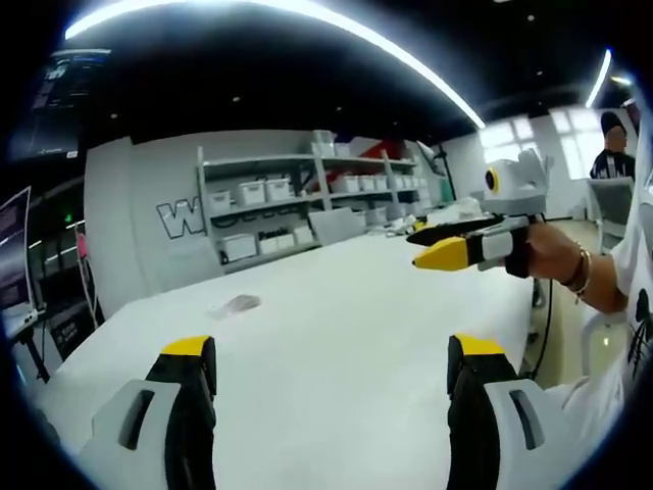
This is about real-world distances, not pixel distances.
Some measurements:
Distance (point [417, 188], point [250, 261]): 374.6 centimetres.
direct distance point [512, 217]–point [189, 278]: 152.7 centimetres.
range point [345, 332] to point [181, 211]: 286.3 centimetres.
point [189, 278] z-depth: 118.3 centimetres.
